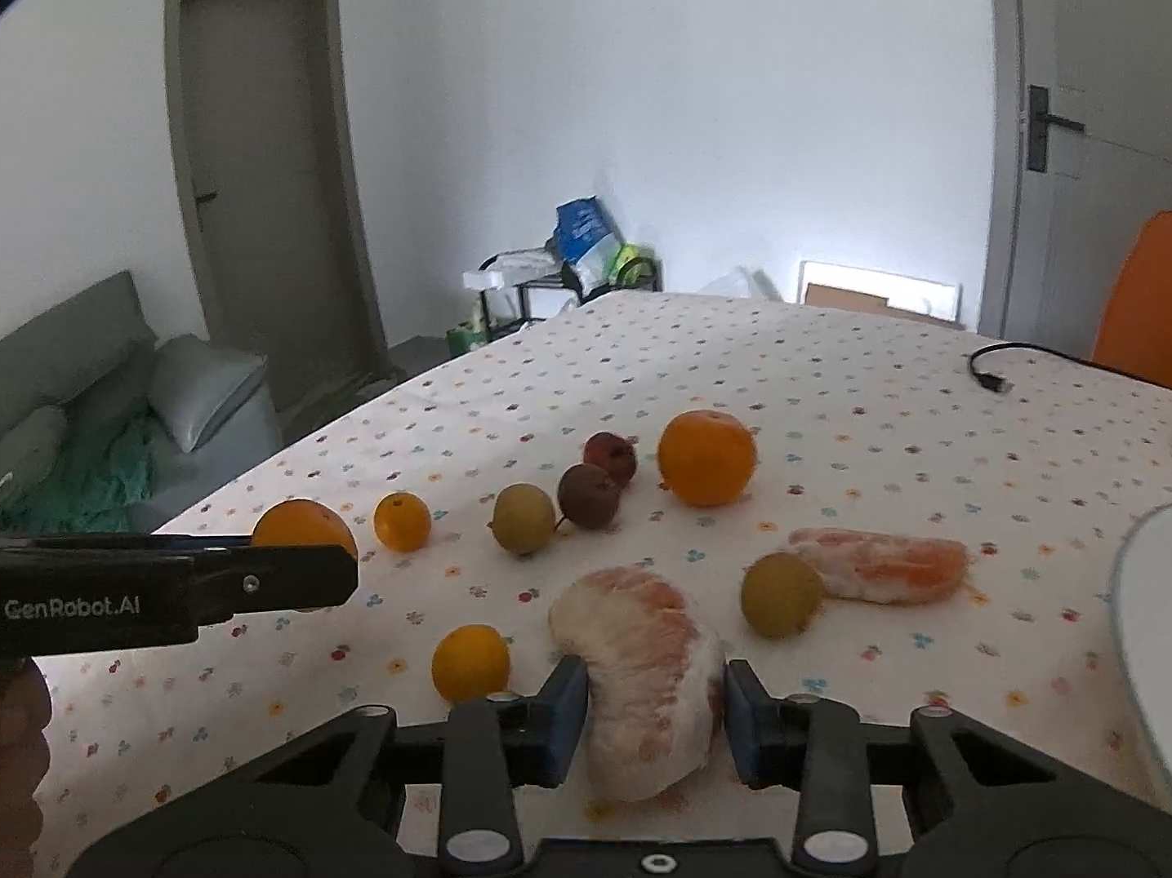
Query: Test: the curved peeled pomelo segment located at (861,565) width greater than 50 millimetres? Reply YES or NO.
Result: NO
Query: Depth of the curved peeled pomelo segment located at (861,565) from the viewer? No need to be exact.
Result: 197 millimetres
